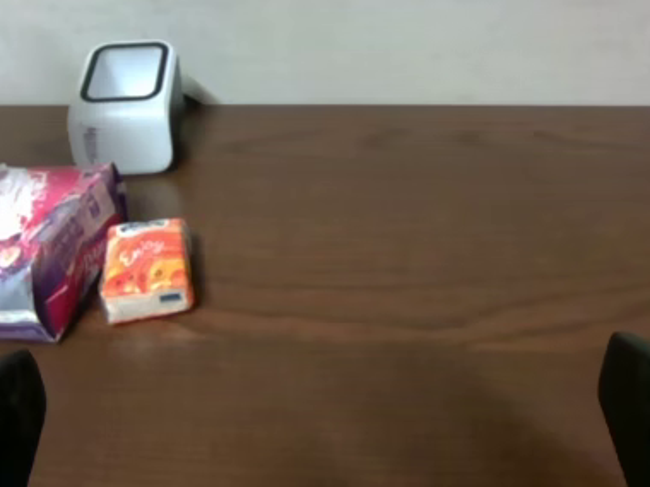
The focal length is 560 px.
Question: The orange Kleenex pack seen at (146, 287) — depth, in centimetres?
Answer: 32.4 centimetres

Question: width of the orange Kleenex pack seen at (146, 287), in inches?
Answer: 2.0 inches

